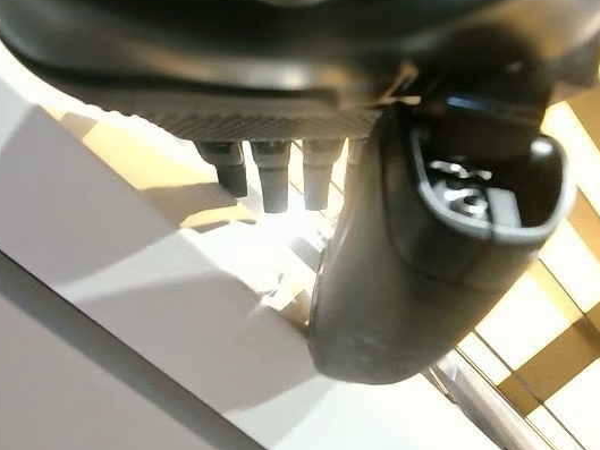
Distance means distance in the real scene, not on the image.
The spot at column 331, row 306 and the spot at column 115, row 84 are 60 mm apart.
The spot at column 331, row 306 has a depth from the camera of 79 mm.
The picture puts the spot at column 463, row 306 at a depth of 60 mm.
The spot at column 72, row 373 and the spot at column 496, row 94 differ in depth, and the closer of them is the spot at column 496, row 94.
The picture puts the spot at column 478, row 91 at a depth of 52 mm.
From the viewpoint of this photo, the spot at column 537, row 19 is 46 mm away.
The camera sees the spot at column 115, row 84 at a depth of 58 mm.
